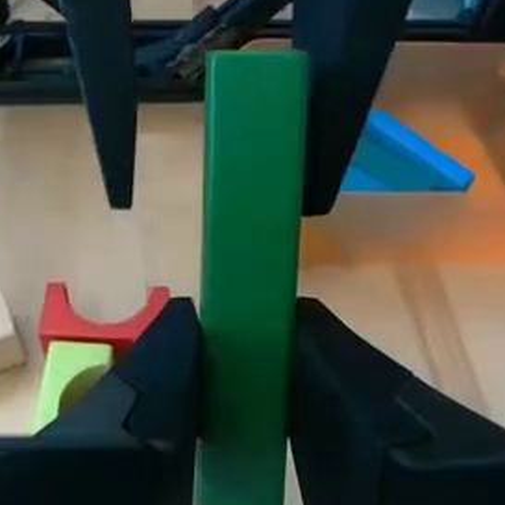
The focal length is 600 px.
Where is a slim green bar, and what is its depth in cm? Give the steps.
Location: (256, 98)
Edge pixels: (202, 282), (297, 284)
Span in the image = √((297 - 202)² + (284 - 282)²) = 95 px
Physical span ≈ 1.5 cm
Depth = focal length · physical span / span in the image = 600 · 1.5 / 95 = 9.5 cm
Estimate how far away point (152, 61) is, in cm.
40.6
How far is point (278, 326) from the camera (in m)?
0.090
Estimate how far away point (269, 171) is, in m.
0.090
